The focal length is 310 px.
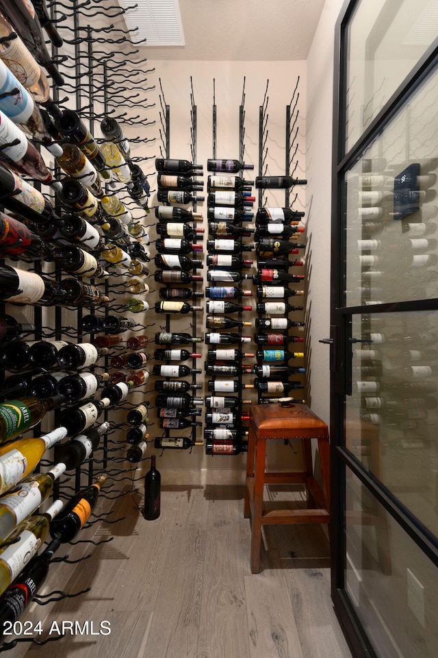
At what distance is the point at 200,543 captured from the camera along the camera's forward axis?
1.57 metres

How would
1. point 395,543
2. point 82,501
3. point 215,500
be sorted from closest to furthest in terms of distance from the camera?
point 395,543 → point 82,501 → point 215,500

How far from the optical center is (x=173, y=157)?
216 centimetres

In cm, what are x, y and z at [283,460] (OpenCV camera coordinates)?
(46, 93, 219)

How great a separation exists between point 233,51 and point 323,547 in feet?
10.1

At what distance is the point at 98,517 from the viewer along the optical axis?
5.58ft

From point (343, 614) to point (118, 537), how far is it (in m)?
1.11

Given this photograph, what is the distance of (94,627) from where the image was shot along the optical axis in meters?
1.15

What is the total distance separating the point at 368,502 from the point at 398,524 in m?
0.17

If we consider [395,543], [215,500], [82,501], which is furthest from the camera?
[215,500]

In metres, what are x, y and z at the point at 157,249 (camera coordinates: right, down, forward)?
(-0.41, -0.53, 2.03)

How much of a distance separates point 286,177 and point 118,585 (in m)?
2.35

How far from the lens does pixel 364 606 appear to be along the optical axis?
1.08 m

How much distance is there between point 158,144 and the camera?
216 cm

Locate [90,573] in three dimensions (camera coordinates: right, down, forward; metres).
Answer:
(-0.58, 1.11, 1.40)

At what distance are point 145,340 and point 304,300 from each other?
3.73ft

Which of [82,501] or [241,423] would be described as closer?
[82,501]

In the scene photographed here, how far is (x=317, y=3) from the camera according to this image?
1.78 m

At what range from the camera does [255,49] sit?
207 cm

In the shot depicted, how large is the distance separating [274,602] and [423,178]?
1611 mm

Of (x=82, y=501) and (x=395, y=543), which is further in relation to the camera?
(x=82, y=501)

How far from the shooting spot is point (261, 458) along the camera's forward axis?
1.45 m

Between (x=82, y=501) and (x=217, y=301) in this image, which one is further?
(x=217, y=301)
